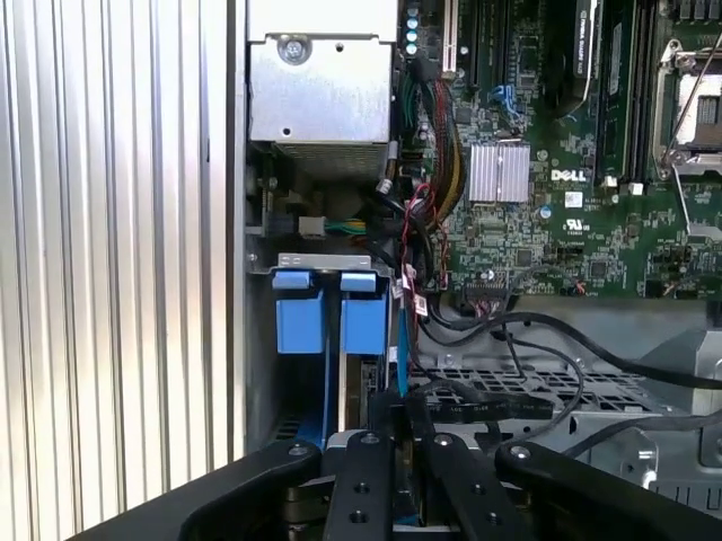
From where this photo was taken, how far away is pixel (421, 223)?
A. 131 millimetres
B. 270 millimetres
B
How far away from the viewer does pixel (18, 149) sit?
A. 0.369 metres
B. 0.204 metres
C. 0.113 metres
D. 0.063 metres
A
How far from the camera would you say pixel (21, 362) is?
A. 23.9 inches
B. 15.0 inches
B
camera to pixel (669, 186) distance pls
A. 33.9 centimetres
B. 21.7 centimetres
A
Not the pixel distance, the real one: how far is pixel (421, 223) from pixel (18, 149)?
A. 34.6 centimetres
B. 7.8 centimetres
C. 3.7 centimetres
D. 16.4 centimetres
A
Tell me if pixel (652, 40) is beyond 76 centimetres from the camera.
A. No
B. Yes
A
